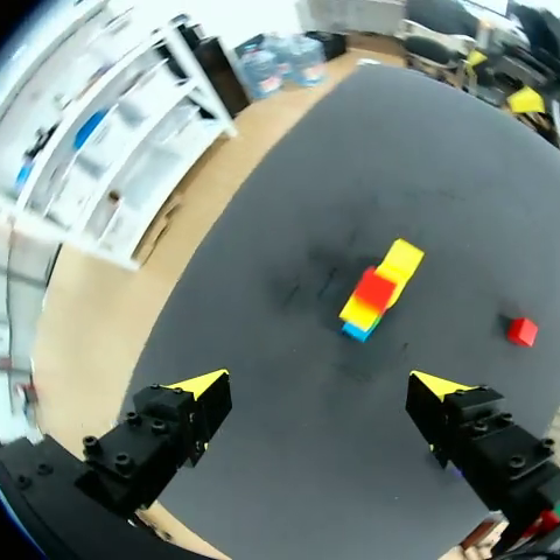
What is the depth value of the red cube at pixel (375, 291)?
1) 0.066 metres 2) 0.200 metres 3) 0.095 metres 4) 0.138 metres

2

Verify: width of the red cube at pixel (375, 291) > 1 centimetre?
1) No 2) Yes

2

